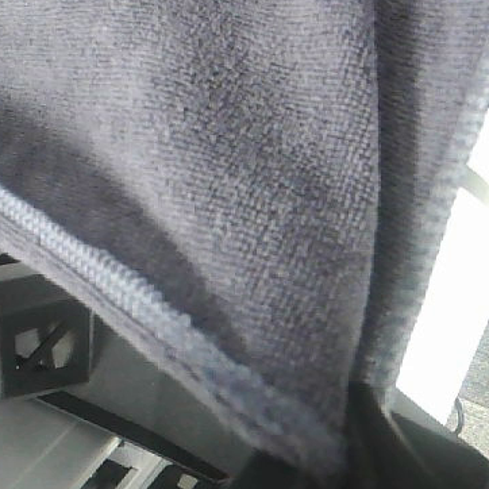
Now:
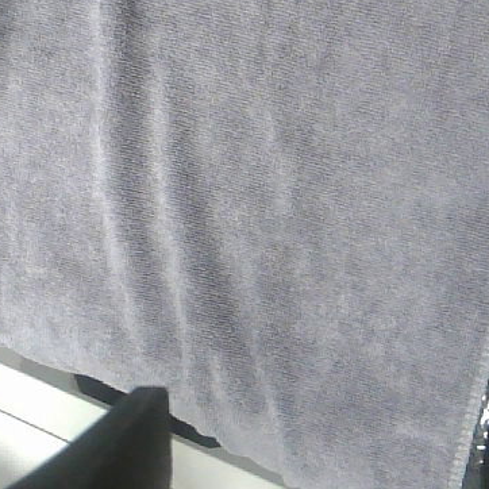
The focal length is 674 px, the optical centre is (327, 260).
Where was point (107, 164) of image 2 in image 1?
out of view
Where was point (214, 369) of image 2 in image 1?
out of view
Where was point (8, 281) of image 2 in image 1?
out of view
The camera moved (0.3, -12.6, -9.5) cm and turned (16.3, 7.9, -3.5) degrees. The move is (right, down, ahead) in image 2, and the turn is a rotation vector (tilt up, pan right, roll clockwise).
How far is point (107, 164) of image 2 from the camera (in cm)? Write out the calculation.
In image 1: out of view, so can't triangulate
Estimated depth: about 30.3 cm
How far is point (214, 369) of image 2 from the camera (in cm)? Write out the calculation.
In image 1: out of view, so can't triangulate
Estimated depth: about 31.2 cm
